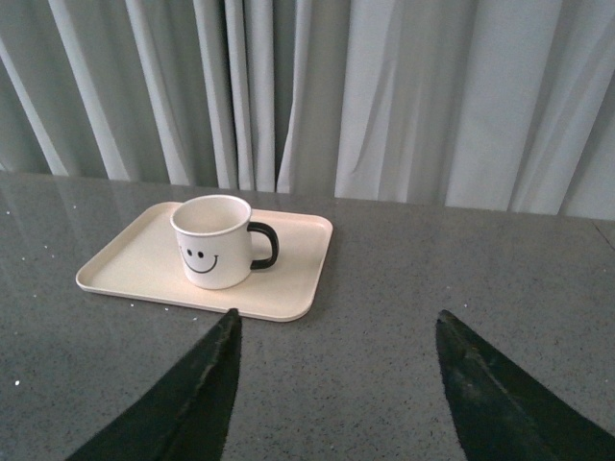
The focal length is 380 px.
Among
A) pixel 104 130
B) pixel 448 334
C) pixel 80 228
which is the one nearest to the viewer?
pixel 448 334

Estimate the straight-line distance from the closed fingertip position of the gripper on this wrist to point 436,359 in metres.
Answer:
0.327

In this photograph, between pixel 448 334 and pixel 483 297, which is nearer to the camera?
pixel 448 334

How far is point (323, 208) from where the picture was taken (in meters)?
0.661

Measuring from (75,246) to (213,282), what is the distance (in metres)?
0.258

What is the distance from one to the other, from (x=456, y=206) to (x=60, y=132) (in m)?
0.765

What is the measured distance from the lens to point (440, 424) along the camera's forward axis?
1.071 ft

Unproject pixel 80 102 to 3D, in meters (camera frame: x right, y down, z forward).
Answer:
(-0.424, -0.248, 0.707)

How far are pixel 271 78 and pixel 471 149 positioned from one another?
0.324 meters

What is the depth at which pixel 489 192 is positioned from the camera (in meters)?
0.619

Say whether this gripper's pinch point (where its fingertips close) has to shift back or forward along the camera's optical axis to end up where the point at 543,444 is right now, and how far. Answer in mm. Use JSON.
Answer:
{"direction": "back", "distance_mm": 40}

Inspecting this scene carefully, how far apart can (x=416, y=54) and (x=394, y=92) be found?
57mm

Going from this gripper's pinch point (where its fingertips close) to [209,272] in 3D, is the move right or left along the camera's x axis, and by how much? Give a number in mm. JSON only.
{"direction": "left", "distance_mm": 123}

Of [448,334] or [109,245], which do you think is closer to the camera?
[448,334]

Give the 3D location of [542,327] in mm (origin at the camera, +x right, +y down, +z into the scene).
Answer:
(260, 103, 421)

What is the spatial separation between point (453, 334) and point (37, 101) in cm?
84.8

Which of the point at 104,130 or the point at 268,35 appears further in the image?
the point at 104,130

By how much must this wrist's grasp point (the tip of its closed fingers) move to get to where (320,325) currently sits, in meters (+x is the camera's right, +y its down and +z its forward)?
(0.006, 0.077, 0.325)

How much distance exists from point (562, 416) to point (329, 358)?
13.25 inches

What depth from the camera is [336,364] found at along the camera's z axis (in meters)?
0.381

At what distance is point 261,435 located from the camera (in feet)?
1.045

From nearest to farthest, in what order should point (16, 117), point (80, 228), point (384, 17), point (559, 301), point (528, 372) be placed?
point (528, 372)
point (559, 301)
point (384, 17)
point (80, 228)
point (16, 117)

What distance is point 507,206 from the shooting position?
0.630m

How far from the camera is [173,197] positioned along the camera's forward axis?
2.312 ft

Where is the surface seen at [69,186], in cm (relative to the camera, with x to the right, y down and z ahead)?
(-46.7, -9.5, 74.5)

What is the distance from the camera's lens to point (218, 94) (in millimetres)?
605

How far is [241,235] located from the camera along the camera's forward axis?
443mm
